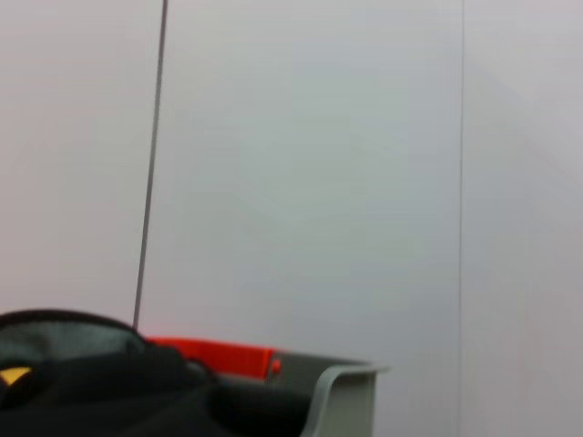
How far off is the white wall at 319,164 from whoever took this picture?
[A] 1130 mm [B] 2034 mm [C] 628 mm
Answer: [C] 628 mm
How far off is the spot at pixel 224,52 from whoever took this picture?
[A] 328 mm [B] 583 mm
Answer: [B] 583 mm
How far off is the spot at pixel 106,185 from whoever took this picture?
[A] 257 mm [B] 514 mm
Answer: [B] 514 mm
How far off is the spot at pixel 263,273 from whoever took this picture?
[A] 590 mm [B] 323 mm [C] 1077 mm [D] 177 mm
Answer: [A] 590 mm
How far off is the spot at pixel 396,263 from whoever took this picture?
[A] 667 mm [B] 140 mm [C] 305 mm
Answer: [A] 667 mm
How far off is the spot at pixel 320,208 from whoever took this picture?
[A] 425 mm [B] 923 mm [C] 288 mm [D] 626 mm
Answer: [D] 626 mm
